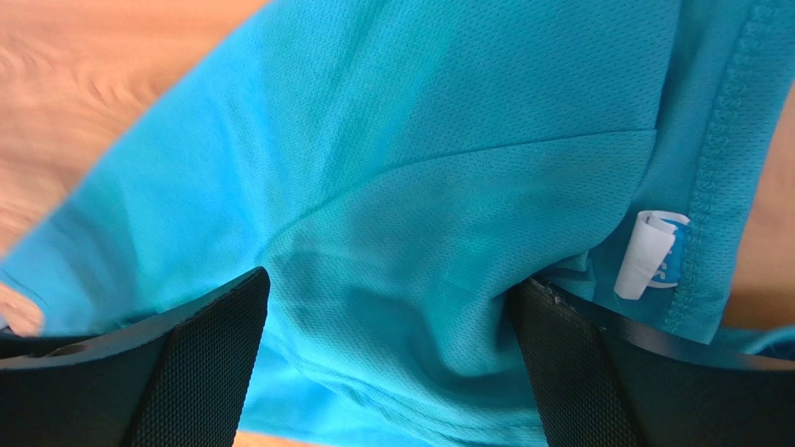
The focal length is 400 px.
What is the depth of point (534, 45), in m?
0.111
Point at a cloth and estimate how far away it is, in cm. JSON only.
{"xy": [407, 149], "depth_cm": 13.8}
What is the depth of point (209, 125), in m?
0.185
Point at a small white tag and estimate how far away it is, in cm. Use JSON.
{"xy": [653, 256], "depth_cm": 11.9}
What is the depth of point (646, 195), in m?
0.118
